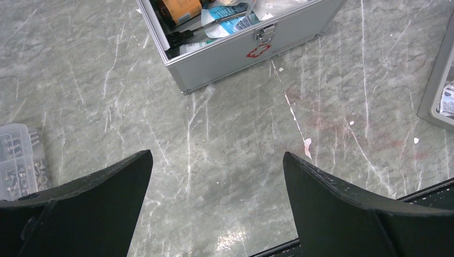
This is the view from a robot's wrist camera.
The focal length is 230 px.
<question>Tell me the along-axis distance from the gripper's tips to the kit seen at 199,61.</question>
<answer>Still 16.1 cm.</answer>
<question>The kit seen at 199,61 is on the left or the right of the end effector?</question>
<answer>From what I can see, left.</answer>
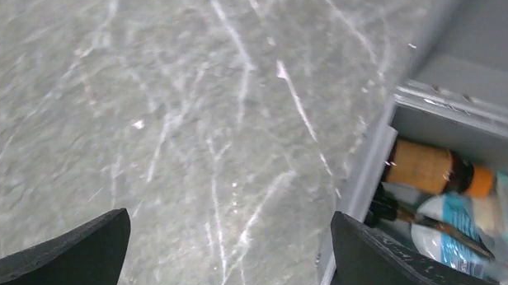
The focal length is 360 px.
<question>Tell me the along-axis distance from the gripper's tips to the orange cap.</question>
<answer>Still 11.8 cm.</answer>
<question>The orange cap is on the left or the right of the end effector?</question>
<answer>From what I can see, right.</answer>
